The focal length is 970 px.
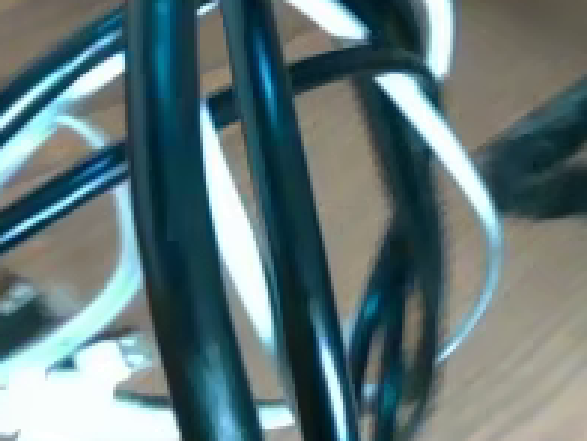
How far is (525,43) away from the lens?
45.9cm

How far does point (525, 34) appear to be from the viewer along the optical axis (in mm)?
460

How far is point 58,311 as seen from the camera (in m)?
0.328

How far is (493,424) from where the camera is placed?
0.396 meters

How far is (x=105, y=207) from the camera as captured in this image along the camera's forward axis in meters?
0.346
